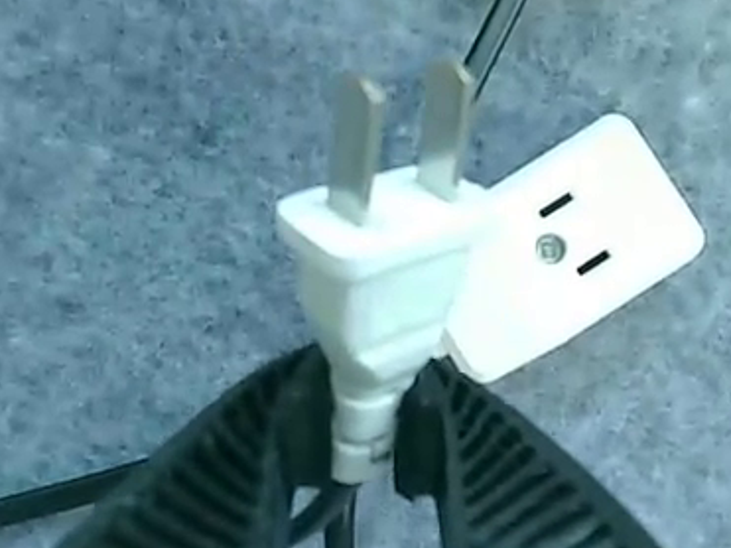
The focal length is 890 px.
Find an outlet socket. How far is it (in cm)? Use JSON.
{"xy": [578, 245], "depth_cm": 15.2}
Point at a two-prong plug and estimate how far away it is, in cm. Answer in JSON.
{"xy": [373, 263], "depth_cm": 10.0}
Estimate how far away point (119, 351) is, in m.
0.164
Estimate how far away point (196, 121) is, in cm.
16.9
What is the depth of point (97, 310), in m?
0.165
